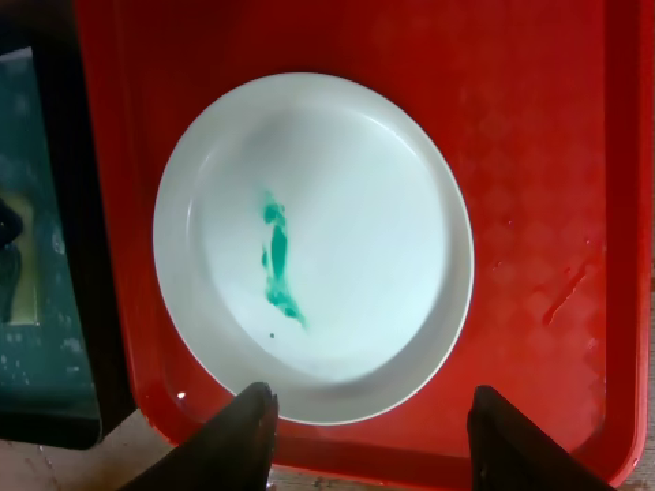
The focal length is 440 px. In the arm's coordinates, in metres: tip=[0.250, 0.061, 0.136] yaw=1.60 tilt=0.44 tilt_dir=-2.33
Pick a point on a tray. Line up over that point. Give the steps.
Tray: at (506, 72)
Where the gripper would land: (456, 278)
Error right in the picture ≈ 0.021 m
Error up in the picture ≈ 0.101 m
Picture right, in the arm's axes = (cos(yaw), sin(yaw)) = (cos(1.60), sin(1.60)) = (-0.029, 1.000)
Picture up, in the arm's axes = (-sin(yaw), cos(yaw)) = (-1.000, -0.029)
Move = error right × picture right + error up × picture up = 0.021 × (-0.029, 1.000) + 0.101 × (-1.000, -0.029) = (-0.102, 0.018) m
Goal = tip + move = (0.250, 0.061) + (-0.102, 0.018) = (0.148, 0.079) m
Length of the move = √((-0.102)² + 0.018²) = 0.104 m
Lined up already (within 0.02 m)? 0.104 ≥ 0.02, so no
